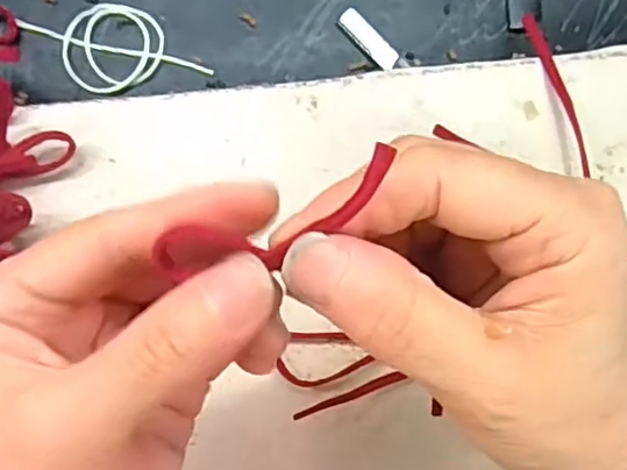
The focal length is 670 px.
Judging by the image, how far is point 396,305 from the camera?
14.2 centimetres

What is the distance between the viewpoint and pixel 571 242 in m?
0.150

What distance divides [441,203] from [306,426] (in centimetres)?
19.2

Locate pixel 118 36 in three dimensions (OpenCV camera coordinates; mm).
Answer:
(-93, -92, 351)

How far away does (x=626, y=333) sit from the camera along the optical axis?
0.155m

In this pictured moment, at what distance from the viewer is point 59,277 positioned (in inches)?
6.59

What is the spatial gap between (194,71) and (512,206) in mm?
236

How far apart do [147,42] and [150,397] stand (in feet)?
0.803

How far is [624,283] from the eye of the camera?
152mm

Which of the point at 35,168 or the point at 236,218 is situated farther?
the point at 35,168

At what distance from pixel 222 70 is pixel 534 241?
23.4cm

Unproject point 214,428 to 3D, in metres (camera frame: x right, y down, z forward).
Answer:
(-0.046, 0.092, 0.310)

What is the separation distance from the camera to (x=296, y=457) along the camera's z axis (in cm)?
31.2

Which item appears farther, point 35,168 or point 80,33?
point 80,33

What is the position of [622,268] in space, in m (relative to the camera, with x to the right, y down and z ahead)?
(0.072, 0.008, 0.152)

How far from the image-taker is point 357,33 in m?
0.358

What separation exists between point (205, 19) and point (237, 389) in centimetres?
18.1

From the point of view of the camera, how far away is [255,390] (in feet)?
1.026

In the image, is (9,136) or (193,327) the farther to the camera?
(9,136)

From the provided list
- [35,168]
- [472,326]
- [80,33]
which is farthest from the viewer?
[80,33]

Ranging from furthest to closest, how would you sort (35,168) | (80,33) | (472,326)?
(80,33) → (35,168) → (472,326)

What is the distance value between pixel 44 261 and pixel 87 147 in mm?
160

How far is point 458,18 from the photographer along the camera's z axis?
36.5cm
